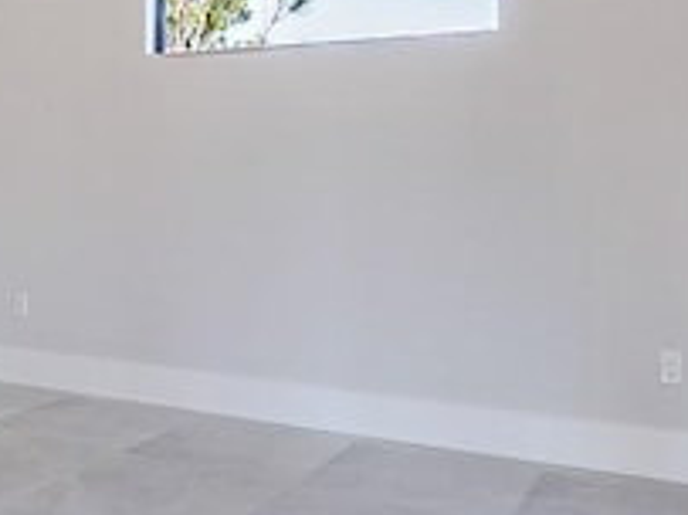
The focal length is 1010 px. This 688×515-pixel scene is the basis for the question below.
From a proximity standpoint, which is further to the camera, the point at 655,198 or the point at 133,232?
the point at 133,232

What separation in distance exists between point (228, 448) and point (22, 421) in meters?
1.04

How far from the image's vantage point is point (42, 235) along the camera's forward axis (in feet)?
17.2

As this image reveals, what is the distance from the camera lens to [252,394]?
15.7 feet

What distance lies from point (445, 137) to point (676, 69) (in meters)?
0.93

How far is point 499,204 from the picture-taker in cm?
422

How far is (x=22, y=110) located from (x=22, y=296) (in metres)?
1.00

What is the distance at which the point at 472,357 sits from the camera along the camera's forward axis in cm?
433

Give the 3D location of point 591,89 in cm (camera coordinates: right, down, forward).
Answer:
(95, -67, 405)

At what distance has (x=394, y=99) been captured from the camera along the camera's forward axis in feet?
14.4

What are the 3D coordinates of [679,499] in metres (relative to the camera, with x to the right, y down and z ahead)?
(1.18, 0.85, 3.83)

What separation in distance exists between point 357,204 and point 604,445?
140 centimetres

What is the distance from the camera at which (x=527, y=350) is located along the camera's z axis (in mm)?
4230

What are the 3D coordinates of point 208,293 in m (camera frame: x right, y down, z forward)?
(-0.66, 0.16, 4.85)

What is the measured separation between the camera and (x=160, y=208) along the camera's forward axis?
493 cm

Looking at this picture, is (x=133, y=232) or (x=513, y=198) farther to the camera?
(x=133, y=232)

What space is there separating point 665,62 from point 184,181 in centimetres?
223

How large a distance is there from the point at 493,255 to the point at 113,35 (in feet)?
7.25

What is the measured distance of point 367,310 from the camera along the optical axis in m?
4.52

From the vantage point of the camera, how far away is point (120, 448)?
4.27 m
